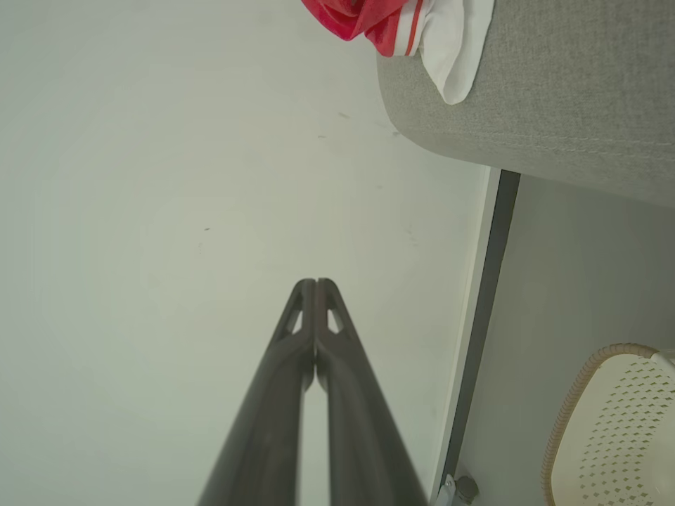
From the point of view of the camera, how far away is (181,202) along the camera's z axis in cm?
58.6

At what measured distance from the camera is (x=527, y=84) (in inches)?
7.37

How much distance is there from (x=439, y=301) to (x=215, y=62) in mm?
596

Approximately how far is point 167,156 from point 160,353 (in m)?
0.398

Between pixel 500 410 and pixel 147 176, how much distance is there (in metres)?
0.860

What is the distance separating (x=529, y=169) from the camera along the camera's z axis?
25.5 cm

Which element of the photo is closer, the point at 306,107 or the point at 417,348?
the point at 306,107

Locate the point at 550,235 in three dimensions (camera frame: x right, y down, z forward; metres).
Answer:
(0.371, -0.031, 0.604)

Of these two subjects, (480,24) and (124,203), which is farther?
(124,203)

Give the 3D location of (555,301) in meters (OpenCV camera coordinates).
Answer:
(0.383, 0.084, 0.599)

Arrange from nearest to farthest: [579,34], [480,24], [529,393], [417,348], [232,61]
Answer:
[579,34] → [480,24] → [232,61] → [529,393] → [417,348]

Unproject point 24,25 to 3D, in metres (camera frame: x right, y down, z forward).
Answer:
(-0.431, -0.315, 0.461)

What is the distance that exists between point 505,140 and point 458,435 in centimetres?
90.2

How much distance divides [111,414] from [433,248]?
0.793 meters

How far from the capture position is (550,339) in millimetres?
611

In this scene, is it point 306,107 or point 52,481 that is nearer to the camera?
point 306,107

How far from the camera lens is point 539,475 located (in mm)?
637

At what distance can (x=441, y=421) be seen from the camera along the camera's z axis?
0.884m

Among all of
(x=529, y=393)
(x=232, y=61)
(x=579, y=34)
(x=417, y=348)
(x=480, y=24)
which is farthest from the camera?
(x=417, y=348)

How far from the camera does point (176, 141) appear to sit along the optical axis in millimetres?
551

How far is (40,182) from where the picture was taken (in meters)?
0.536

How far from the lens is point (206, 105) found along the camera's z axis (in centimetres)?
53.9

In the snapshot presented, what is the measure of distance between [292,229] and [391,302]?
0.262 metres
